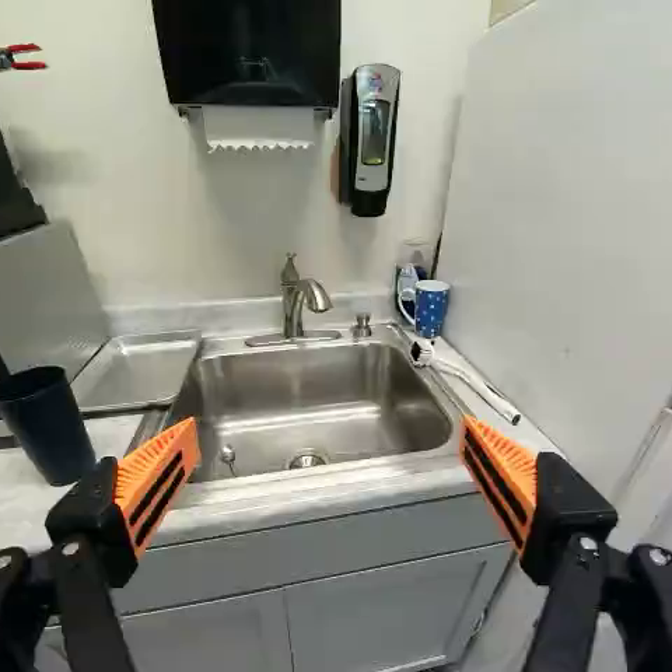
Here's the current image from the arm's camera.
| object width the soap dispenser at [370, 139] | 11.8 cm |
| the shallow metal tray at [135, 374] depth estimate | 72.0 cm |
| closer to camera (the blue patterned mug at [429, 307] vs the dark blue cup at [49, 424]) | The dark blue cup |
